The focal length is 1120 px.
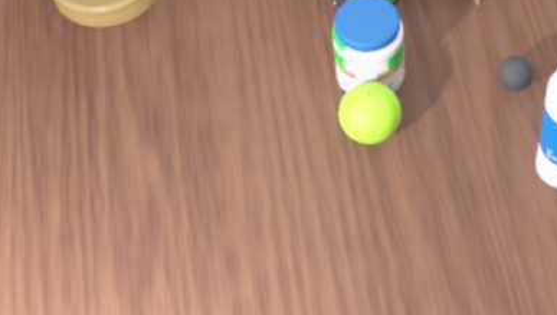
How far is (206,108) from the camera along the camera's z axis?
127.3cm

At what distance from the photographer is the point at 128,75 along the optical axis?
131.0cm

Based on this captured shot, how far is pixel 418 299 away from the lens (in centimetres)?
111.8

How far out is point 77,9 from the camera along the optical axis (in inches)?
52.37
